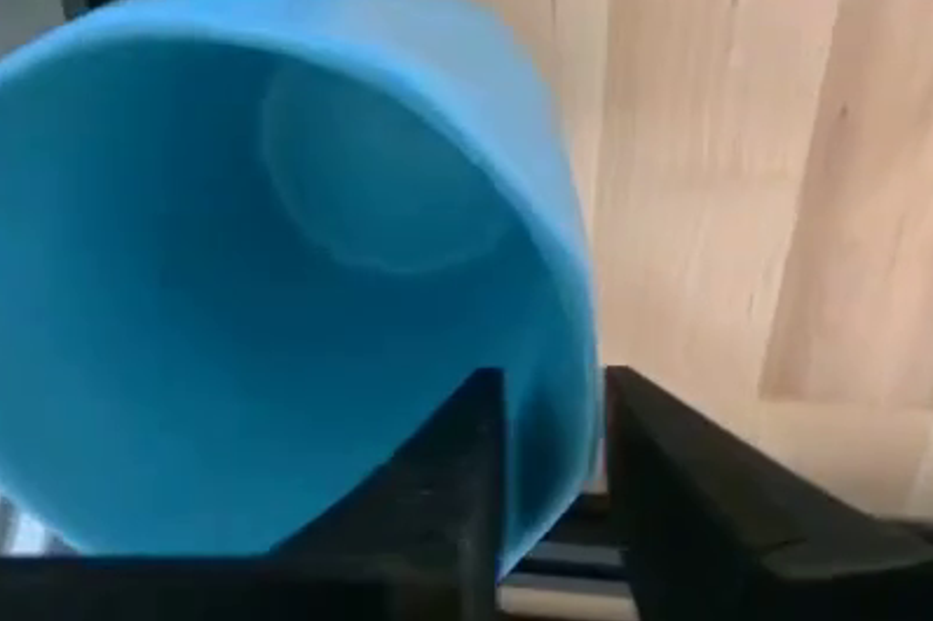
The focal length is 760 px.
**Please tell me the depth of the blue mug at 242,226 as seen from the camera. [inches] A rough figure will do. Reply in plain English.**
The blue mug at 242,226 lies at roughly 6 inches from the camera.

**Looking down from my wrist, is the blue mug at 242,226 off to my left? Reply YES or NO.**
YES.

